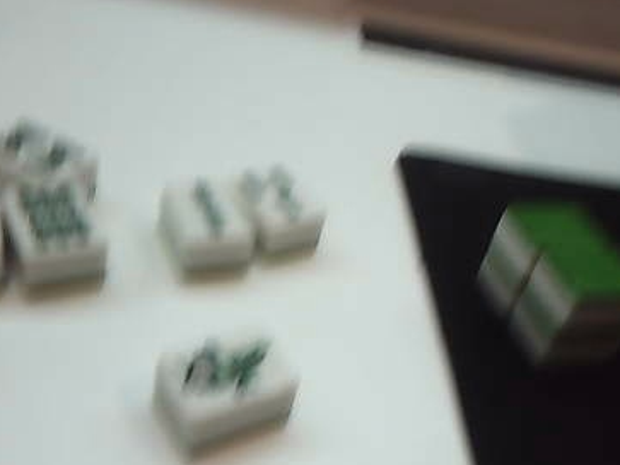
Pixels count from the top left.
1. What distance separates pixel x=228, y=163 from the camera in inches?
17.4 inches
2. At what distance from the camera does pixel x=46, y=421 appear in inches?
11.2 inches
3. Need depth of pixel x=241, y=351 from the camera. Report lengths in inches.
11.6 inches
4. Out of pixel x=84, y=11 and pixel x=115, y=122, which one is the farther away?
Pixel x=84, y=11
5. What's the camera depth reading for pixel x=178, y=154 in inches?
17.2 inches
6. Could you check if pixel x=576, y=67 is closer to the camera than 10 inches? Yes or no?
No
